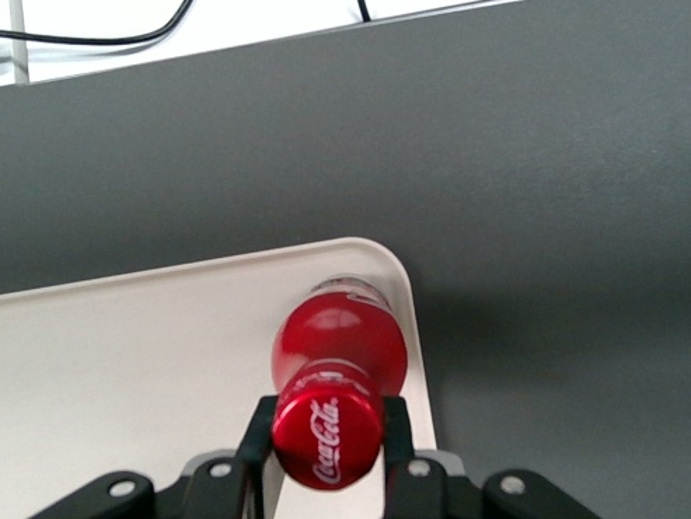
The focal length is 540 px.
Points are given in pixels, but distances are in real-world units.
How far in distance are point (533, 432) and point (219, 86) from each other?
0.920ft

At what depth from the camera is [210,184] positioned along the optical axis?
0.333m

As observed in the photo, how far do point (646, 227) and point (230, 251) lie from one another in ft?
0.808

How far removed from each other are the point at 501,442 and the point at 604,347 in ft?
0.265

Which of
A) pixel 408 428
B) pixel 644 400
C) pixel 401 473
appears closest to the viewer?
pixel 401 473

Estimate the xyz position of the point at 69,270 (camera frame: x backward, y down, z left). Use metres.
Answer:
(-0.337, 0.006, 0.171)

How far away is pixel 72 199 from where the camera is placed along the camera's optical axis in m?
0.341

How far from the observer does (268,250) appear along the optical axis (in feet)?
1.068

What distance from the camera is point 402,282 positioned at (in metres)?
0.315

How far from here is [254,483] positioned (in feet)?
0.412

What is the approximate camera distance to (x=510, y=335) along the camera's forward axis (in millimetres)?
311

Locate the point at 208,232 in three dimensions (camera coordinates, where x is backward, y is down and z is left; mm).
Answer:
(-331, -17, 84)

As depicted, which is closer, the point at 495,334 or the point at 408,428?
the point at 408,428

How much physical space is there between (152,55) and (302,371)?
0.966ft

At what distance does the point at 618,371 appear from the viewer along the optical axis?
304 mm

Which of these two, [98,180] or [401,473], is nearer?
[401,473]

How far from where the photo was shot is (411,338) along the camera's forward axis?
31.4cm

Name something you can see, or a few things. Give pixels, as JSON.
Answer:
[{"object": "coke bottle", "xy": [338, 351]}]
